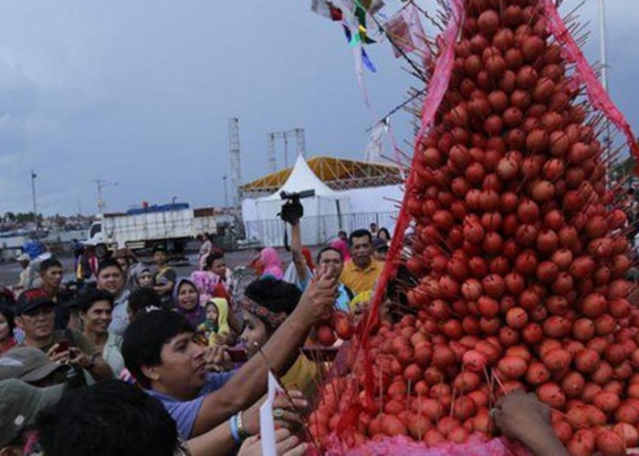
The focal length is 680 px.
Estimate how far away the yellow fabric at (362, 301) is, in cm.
292.6
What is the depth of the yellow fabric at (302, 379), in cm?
285.4
